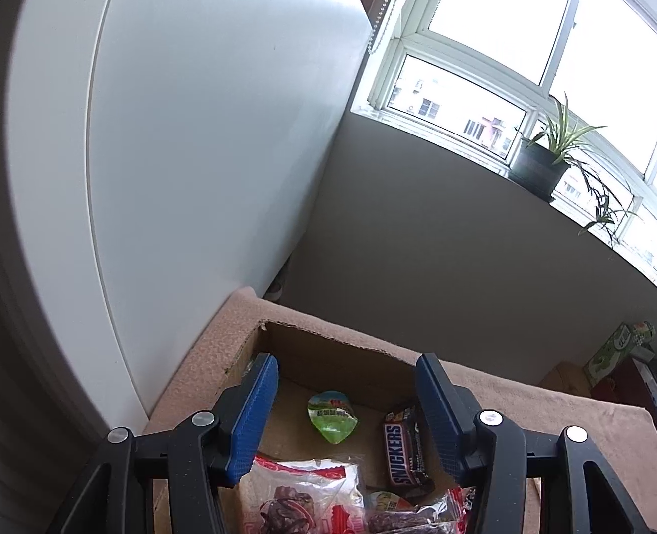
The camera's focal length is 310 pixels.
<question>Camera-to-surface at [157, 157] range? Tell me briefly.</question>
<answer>The surface at [157, 157] sits about 13.5 cm away.</answer>
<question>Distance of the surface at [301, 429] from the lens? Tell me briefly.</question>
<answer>Approximately 22.2 cm.</answer>
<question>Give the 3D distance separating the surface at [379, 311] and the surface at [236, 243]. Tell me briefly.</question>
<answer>Roughly 61.0 cm in a straight line.</answer>
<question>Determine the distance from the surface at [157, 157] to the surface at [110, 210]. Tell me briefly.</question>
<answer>About 3.9 cm apart.</answer>
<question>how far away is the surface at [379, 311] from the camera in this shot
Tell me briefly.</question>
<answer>Approximately 85.3 cm.</answer>
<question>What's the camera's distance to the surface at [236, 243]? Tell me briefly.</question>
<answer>Roughly 31.4 cm.</answer>
